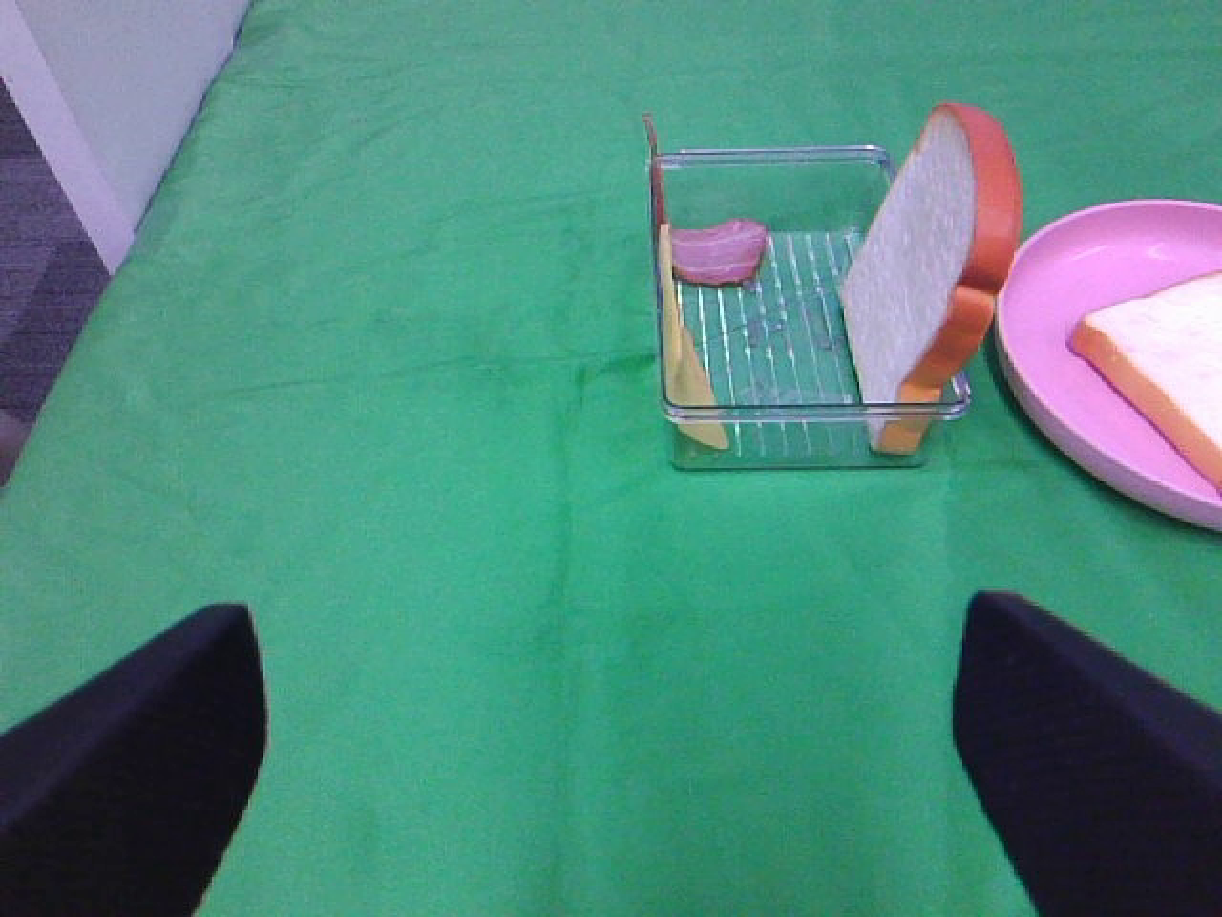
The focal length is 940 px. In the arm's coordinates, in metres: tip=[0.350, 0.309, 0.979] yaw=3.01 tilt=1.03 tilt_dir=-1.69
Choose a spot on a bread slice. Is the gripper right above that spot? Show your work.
Bread slice: at (930, 266)
Where the gripper would land: below the image
Error right in the image ≈ 0.137 m
Error up in the image ≈ 0.244 m
Image right, in the arm's axes = (cos(yaw), sin(yaw)) = (cos(3.01), sin(3.01)) = (-0.991, 0.131)
Image up, in the arm's axes = (-sin(yaw), cos(yaw)) = (-0.131, -0.991)
Move = error right × image right + error up × image up = 0.137 × (-0.991, 0.131) + 0.244 × (-0.131, -0.991) = (-0.168, -0.224) m
Target = tip + move = (0.350, 0.309) + (-0.168, -0.224) = (0.182, 0.085) m
Length of the move = √((-0.168)² + (-0.224)²) = 0.280 m
Lined up (within 0.02 m)? 0.280 ≥ 0.02, so no
